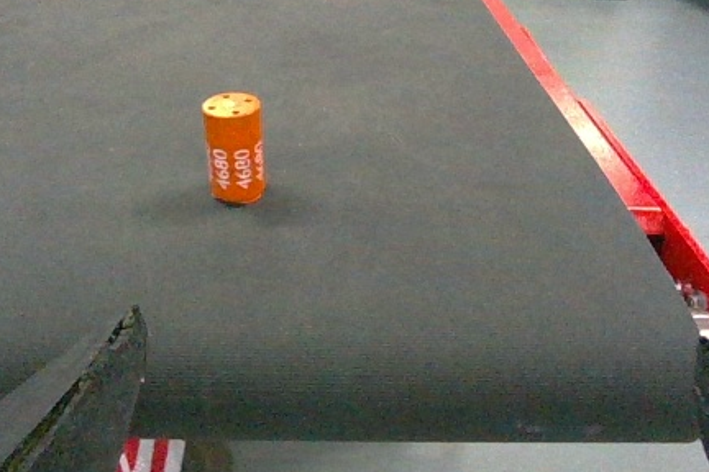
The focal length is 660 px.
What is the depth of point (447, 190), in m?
0.556
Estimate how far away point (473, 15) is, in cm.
101.3
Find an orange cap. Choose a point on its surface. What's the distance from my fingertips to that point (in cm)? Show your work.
Where the fingertips would meet: at (394, 323), depth: about 10.1 cm
Orange cap: at (232, 113), depth: about 49.6 cm
Ahead = object depth - fingertip depth = 49.6 - 10.1 = 39.5 cm
Right of the fingertips: about -8.8 cm
Down from the fingertips: about -7.0 cm
Straight-line distance = sqrt(ahead^2 + right^2 + down^2) = sqrt(39.5^2 + (-8.8)^2 + (-7.0)^2) = 41.1 cm
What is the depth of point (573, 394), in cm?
40.3
